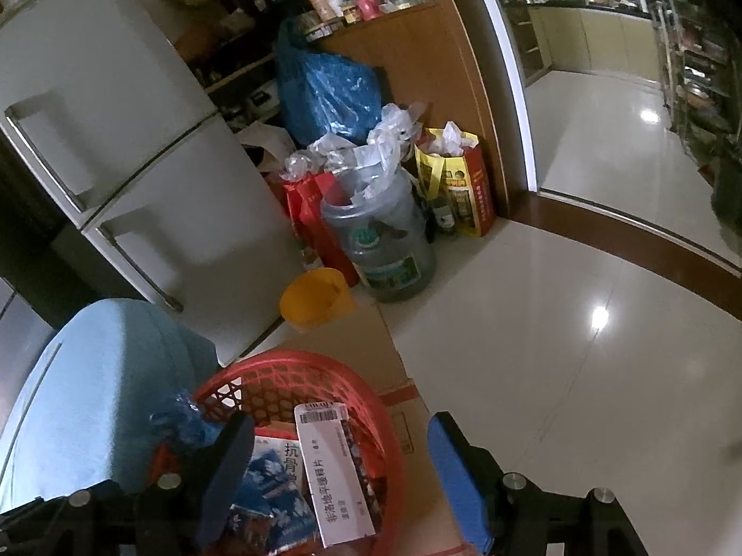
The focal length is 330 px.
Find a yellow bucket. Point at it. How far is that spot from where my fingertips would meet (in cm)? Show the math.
Where the fingertips would meet: at (340, 418), depth ≈ 12.9 cm
Yellow bucket: at (314, 299), depth ≈ 91.9 cm
Ahead = object depth − fingertip depth = 91.9 − 12.9 = 79.0 cm
Right of the fingertips ≈ -6.6 cm
Down from the fingertips ≈ -11.5 cm
Distance = √(ahead² + right² + down²) = √(79.0² + (-6.6)² + (-11.5)²) = 80.1 cm
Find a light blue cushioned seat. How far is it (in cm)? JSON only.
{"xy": [102, 401], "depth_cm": 29.0}
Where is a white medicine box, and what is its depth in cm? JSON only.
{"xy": [338, 481], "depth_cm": 22.9}
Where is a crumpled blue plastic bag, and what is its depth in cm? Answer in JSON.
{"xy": [182, 423], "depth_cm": 28.0}
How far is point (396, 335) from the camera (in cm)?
94.9
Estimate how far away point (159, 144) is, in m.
0.689
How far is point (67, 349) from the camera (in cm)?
48.1
